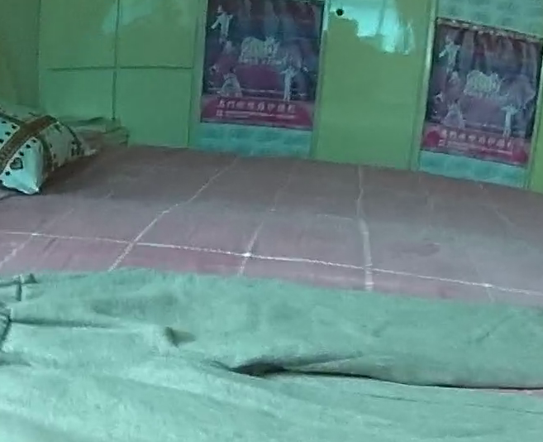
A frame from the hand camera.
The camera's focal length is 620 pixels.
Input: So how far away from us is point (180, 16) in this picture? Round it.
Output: 7 feet.
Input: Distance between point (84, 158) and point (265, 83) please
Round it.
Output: 3 feet.
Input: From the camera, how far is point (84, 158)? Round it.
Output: 4 feet.
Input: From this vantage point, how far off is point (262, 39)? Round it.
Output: 7 feet.
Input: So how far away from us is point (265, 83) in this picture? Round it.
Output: 7 feet.
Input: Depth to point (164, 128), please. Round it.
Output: 7 feet.
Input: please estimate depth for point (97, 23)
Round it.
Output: 7 feet.
